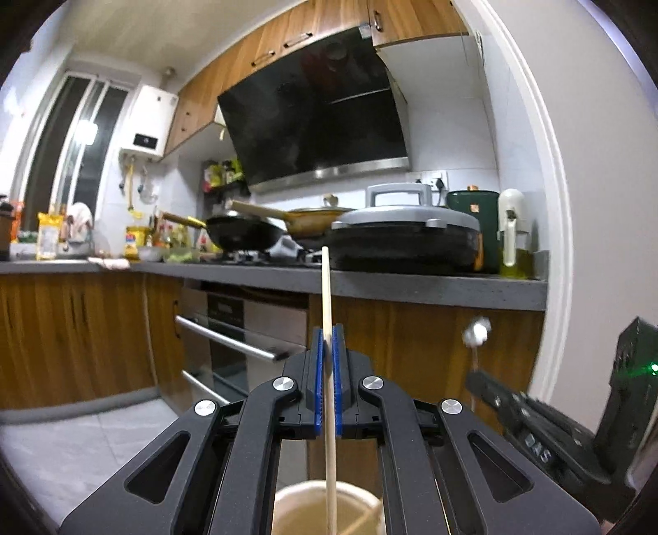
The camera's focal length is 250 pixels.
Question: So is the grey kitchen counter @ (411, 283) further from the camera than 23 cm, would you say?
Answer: yes

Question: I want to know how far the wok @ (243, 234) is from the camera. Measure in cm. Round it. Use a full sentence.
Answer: The camera sees the wok @ (243, 234) at a depth of 102 cm.

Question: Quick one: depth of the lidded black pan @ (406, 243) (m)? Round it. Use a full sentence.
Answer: From where the picture was taken, the lidded black pan @ (406, 243) is about 0.37 m away.

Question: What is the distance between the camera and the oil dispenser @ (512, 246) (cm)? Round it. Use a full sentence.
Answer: The range from the camera to the oil dispenser @ (512, 246) is 32 cm.

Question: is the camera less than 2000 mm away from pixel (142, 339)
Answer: yes

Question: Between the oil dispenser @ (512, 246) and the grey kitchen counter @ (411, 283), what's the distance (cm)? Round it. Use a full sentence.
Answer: The direct distance between the oil dispenser @ (512, 246) and the grey kitchen counter @ (411, 283) works out to 18 cm.

